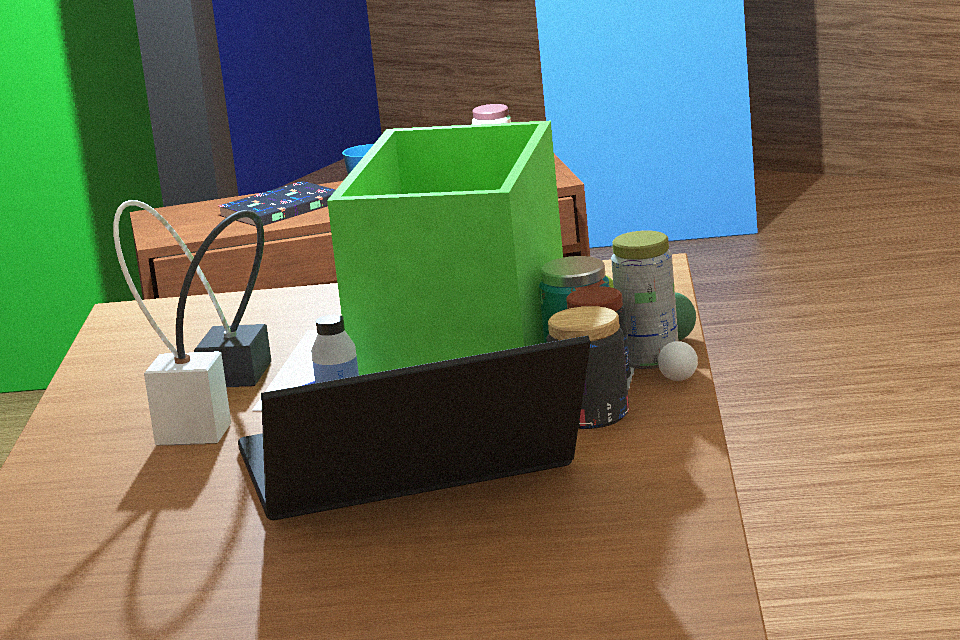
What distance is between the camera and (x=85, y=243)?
15.751 feet

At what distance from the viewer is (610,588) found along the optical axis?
200.2 cm

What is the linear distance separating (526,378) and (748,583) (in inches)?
11.80

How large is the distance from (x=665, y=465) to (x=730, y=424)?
211.5 centimetres

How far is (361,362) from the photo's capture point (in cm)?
252.2

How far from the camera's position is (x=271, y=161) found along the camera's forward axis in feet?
20.583

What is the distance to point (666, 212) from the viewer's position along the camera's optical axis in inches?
214.82

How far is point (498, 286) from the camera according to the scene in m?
2.463

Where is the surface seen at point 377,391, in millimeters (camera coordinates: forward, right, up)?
(2094, -94, -66)

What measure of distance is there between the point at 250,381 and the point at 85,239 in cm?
230.2

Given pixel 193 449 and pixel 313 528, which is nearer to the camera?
pixel 313 528

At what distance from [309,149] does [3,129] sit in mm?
1760

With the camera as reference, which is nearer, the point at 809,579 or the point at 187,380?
the point at 187,380

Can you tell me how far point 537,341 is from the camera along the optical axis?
2.564m

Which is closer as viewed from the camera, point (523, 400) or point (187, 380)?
point (523, 400)

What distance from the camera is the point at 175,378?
240.5cm

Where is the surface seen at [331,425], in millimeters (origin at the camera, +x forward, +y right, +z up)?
(2117, -138, -98)
